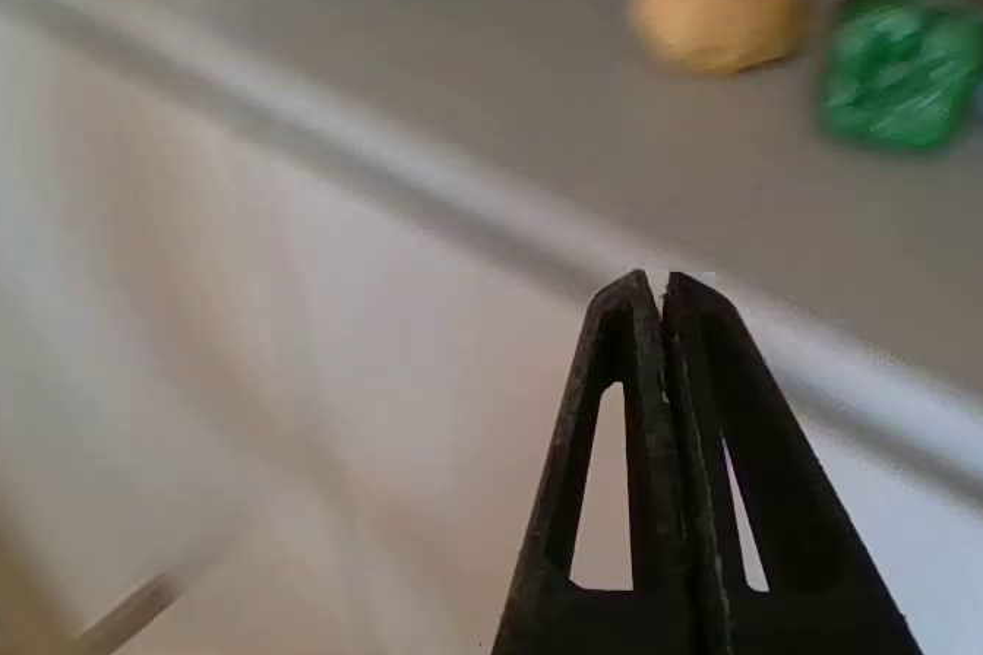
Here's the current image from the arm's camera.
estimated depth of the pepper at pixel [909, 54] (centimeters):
40.0
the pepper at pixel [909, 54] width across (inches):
2.5
